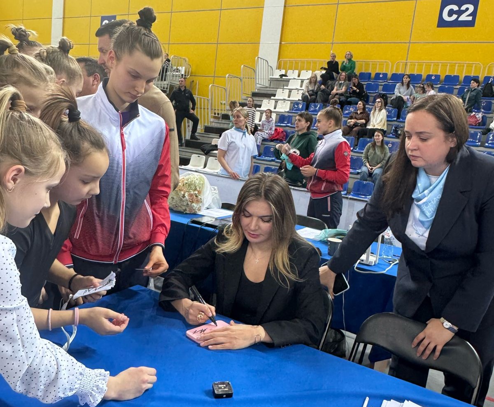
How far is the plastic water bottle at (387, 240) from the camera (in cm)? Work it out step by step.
Edge pixels: (388, 227), (386, 257)
Physical size ≈ 20.9 cm
Apparent size = sqrt((388 - 386)^2 + (257 - 227)^2) = 30 px
Focal length ≈ 410 px
Distance = focal length * physical size / apparent size = 410 * 20.9 / 30 = 285.6 cm
